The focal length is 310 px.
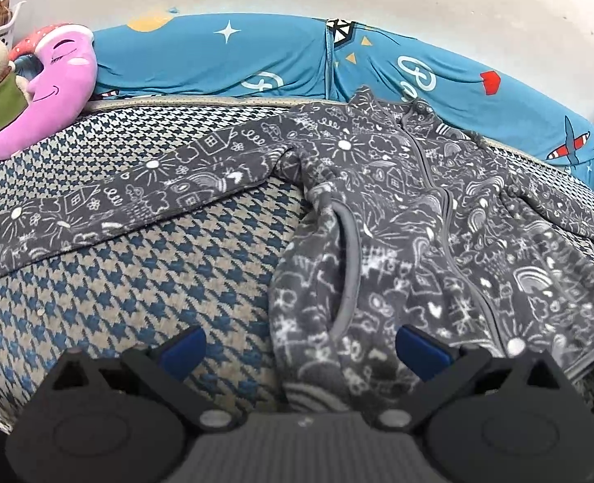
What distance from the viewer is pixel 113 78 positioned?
47.3 cm

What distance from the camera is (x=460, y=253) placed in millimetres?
261

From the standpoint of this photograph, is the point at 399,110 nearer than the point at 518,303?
No

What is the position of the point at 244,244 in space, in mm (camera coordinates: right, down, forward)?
(-44, 3, 252)

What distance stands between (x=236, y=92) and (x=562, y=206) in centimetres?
61.7

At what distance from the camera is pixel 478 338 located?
0.176 metres

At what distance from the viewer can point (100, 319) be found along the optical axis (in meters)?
0.180

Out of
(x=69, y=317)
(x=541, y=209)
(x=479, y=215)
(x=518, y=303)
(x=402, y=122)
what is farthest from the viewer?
(x=402, y=122)

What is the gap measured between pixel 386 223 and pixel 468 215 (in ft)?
0.394

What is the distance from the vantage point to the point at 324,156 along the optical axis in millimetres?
344

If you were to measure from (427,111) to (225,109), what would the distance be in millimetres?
338

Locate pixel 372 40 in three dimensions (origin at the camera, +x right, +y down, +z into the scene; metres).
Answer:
(0.135, -0.371, 0.459)

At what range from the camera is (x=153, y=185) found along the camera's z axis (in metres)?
0.301

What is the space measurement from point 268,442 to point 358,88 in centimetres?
52.2

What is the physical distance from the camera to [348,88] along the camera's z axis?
0.494 meters

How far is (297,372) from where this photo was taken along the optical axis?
0.155m

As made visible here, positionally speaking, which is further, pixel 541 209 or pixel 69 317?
pixel 541 209

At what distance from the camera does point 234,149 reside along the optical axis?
0.351m

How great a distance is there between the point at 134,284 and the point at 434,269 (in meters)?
0.223

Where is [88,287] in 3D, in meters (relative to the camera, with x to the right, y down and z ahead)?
(-0.164, 0.034, 0.197)

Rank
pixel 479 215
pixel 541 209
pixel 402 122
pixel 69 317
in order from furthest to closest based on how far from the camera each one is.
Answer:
pixel 402 122
pixel 541 209
pixel 479 215
pixel 69 317

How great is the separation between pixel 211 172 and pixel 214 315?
0.501 feet

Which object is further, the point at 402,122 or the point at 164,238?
the point at 402,122
